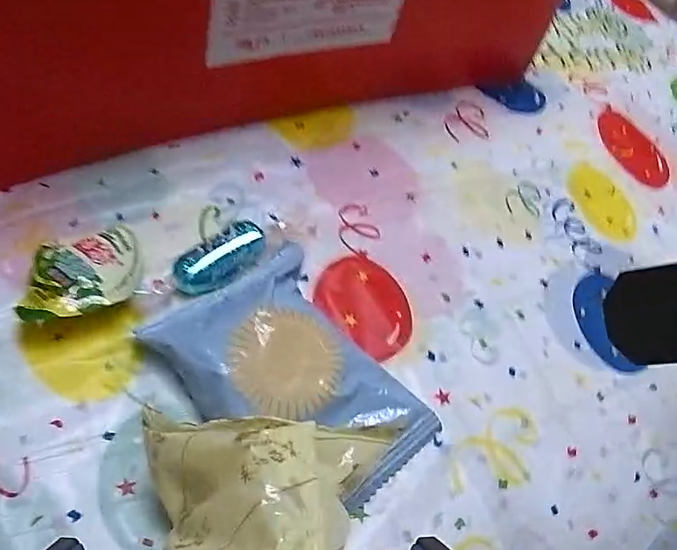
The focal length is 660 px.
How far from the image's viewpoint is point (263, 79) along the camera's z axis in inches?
9.96

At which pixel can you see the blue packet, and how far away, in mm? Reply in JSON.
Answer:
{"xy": [281, 356], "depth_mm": 194}

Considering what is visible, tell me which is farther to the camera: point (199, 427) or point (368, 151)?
point (368, 151)

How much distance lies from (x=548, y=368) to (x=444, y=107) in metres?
0.14

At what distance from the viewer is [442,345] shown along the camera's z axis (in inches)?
9.02

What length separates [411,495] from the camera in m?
0.20

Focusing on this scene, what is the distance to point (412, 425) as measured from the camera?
201mm

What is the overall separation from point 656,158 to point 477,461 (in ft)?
0.72

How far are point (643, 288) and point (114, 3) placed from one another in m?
0.17

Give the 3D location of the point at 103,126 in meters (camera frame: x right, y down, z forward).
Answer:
(-0.086, -0.059, 0.233)

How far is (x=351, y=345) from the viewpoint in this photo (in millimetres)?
211

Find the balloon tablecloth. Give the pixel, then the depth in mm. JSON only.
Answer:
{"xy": [561, 510], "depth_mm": 202}

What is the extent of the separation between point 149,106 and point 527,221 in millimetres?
161

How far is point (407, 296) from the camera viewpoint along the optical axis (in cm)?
23.8

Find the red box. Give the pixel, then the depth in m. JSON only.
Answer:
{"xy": [220, 45], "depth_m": 0.228}

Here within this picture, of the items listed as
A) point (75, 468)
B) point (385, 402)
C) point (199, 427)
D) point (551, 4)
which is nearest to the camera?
point (199, 427)

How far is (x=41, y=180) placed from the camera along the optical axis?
23.6 centimetres

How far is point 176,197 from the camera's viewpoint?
0.24 metres

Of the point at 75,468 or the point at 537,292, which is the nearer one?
the point at 75,468

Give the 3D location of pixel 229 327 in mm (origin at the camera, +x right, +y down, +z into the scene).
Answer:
(-33, 16, 196)
